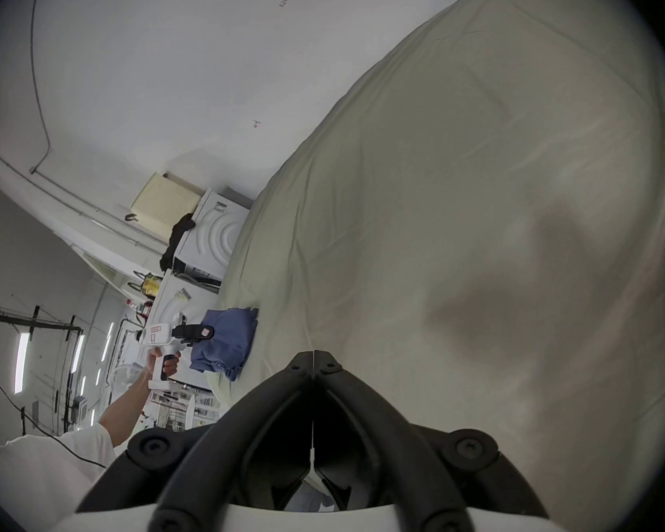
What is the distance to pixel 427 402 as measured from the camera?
0.148 meters

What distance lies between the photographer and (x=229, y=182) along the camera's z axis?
1490 mm

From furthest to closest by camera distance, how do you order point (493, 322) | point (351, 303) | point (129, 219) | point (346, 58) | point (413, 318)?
point (129, 219)
point (346, 58)
point (351, 303)
point (413, 318)
point (493, 322)

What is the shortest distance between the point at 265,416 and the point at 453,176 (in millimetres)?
253

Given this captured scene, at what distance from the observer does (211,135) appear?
3.673 feet

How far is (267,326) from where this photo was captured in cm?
44.4

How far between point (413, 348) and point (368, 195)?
0.748 ft

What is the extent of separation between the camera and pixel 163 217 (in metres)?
1.308

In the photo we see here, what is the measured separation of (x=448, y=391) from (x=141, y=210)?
1.839 meters

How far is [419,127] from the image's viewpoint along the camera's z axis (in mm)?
283

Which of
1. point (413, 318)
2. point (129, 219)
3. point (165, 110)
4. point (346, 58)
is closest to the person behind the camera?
point (413, 318)

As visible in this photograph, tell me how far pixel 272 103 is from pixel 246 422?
1.258 meters

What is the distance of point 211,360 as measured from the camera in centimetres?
47.9

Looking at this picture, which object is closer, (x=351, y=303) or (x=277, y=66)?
(x=351, y=303)

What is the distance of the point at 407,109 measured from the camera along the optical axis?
12.78 inches

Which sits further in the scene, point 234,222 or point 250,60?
point 234,222

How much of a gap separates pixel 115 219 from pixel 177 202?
0.979 m

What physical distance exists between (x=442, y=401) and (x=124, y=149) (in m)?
2.294

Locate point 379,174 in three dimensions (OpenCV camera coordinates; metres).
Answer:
(0.073, -0.137, 0.324)

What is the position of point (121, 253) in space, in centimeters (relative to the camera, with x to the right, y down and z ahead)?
(-197.0, -10.2, 153.5)

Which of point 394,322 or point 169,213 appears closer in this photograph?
point 394,322

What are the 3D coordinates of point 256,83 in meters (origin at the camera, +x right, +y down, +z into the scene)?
(-0.348, -0.879, 0.828)

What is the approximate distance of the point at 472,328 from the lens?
14.6 cm
